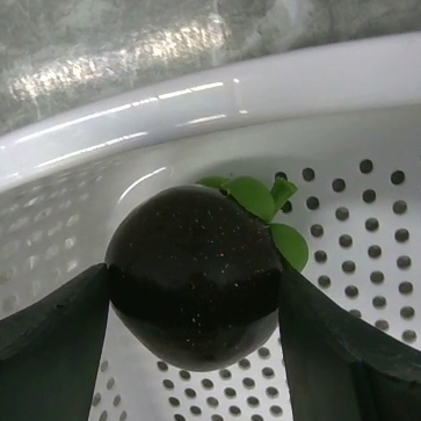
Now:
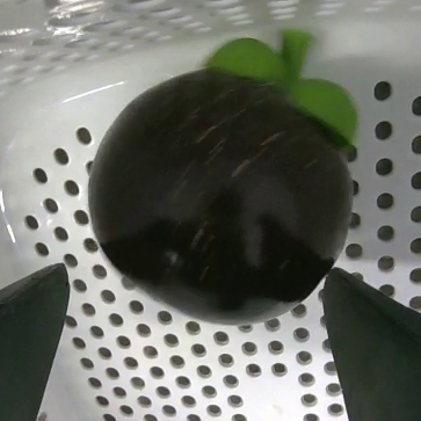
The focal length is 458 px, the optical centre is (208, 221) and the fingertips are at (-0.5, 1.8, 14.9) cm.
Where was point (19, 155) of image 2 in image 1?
[122, 209]
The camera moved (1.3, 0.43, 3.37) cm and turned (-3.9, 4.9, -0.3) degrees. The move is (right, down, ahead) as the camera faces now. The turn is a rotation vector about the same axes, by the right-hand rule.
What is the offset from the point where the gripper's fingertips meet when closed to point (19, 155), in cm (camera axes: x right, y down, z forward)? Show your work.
Same point in image 1: (122, 209)
Lens distortion: small
Corrected for the turn = (122, 209) rotated by (3.9, -4.9, 0.3) degrees = (80, 177)
Shift in x = 80 − 19 = 61 px
Pixels from centre = 80 − 208 = -128 px
Depth = (focal length × move right − pixels from centre × move ahead) / shift = (458 × 1.3 − (-128) × 3.37) / 61 = (595.4 − (-431.36)) / 61 = 1026.76 / 61 = 16.8 cm
Right of the camera = (x − centre x) × depth / focal length = (19 − 208) × 16.8 / 458 = -6.9 cm
Down from the camera = (y − centre y) × depth / focal length = (155 − 221) × 16.8 / 458 = -2.4 cm
Offset = (right, down, depth) − fingertips = (-6.9, -2.4, 16.8) − (-0.5, 1.8, 14.9) = (-6.4, -4.2, 1.9) cm
Between the fingers? no
